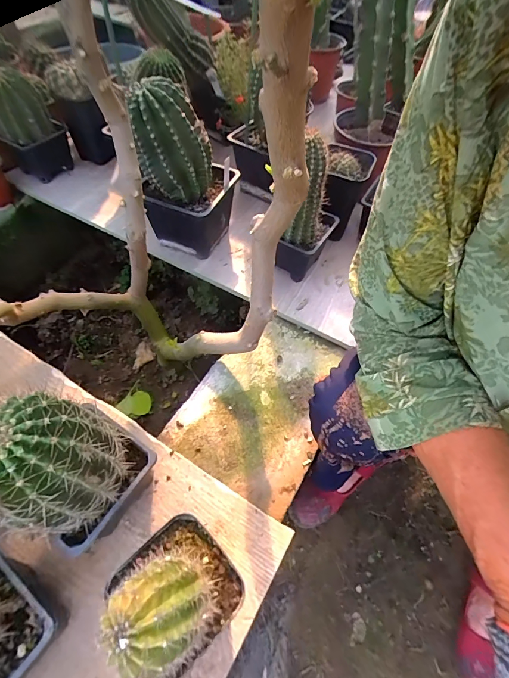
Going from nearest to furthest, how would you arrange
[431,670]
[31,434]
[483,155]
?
[483,155] → [31,434] → [431,670]

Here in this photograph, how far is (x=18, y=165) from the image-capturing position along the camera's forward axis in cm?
75.2

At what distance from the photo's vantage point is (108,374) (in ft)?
2.567

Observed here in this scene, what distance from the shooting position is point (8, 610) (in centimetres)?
27.6

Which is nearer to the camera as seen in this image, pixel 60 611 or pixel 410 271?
pixel 410 271

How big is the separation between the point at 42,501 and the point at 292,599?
488 millimetres

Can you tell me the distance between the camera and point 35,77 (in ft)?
2.511

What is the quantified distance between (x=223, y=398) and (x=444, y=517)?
0.501 m

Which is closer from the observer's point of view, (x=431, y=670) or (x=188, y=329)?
(x=431, y=670)

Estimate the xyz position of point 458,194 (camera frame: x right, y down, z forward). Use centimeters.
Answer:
(10.5, -7.5, 17.5)

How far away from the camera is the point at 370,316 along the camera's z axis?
27.9cm

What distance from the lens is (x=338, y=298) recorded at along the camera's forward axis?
1.938 feet

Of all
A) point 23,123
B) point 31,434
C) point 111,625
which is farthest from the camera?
point 23,123

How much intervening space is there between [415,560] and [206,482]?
1.485 ft

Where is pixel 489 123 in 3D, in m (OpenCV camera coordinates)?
(0.108, -0.099, 0.155)

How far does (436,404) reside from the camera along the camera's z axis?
235 millimetres

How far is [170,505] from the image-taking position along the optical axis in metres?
0.406

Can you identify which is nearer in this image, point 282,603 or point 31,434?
point 31,434

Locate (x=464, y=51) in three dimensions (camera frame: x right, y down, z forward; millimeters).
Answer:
(94, -129, 152)

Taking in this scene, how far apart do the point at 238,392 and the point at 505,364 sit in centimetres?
35.1

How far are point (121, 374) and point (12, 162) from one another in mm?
520

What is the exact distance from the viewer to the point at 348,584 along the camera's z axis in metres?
0.578

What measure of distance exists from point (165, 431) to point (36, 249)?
63.9cm
